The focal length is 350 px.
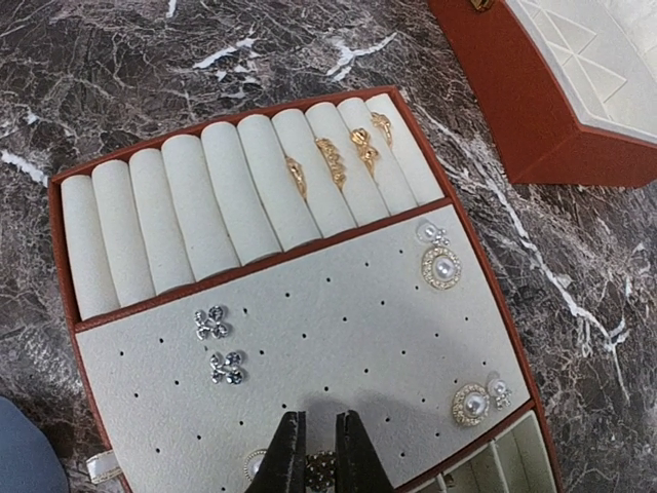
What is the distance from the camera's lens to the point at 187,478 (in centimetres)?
8.8

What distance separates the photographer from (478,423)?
109 mm

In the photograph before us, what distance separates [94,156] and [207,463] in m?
0.138

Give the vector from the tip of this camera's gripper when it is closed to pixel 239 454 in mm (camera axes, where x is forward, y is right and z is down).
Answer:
(0, -25, 12)

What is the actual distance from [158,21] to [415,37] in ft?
0.541

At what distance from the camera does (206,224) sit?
0.377 feet

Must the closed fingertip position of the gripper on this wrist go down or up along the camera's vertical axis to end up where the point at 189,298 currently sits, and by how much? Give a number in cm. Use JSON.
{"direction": "up", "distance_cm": 3.6}

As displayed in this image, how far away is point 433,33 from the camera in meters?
0.205

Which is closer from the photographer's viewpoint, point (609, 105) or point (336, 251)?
point (336, 251)

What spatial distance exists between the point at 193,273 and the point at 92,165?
0.060 meters

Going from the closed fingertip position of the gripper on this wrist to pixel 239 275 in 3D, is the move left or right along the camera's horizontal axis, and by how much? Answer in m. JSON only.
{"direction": "left", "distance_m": 0.026}

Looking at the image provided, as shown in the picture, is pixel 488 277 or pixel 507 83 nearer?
pixel 488 277

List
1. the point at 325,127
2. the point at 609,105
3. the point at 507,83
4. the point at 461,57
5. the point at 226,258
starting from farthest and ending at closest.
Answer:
the point at 609,105 → the point at 461,57 → the point at 507,83 → the point at 325,127 → the point at 226,258

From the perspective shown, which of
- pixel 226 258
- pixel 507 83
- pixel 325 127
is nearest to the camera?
pixel 226 258

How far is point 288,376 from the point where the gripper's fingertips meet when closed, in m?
0.019

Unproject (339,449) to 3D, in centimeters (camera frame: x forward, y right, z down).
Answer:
(7.2, 0.5, 4.7)

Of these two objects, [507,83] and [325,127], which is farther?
[507,83]

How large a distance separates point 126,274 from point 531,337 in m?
0.179

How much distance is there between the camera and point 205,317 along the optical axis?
104 millimetres

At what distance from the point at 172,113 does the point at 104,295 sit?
94mm

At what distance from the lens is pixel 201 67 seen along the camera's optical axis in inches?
6.39

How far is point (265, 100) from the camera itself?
0.530 feet

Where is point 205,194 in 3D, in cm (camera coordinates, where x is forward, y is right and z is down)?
(11.8, -4.0, -1.8)

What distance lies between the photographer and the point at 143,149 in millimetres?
120

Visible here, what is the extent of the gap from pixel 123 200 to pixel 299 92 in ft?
0.333

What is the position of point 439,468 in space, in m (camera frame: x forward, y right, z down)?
(0.102, 0.043, 0.078)

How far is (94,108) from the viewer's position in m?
0.145
